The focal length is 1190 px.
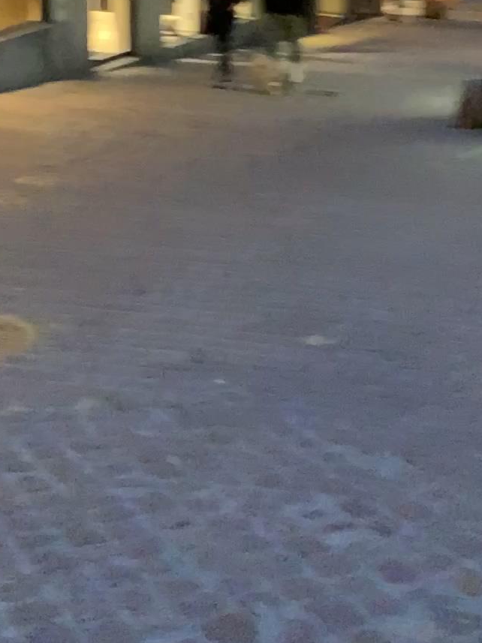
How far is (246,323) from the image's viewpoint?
422 centimetres

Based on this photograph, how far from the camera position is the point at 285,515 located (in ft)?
9.37

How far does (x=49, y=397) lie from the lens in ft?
11.6

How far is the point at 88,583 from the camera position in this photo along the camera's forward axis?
2.53 metres

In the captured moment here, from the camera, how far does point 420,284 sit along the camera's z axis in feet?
15.7

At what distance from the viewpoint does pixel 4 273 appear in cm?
491

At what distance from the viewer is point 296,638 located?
236 cm

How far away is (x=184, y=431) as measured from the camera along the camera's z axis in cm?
331

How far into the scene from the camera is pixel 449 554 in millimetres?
2696
